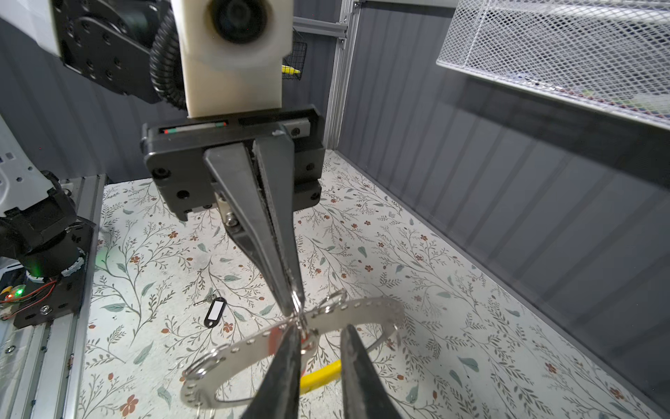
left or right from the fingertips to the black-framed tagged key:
Left
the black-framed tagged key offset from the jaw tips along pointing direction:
22.2cm
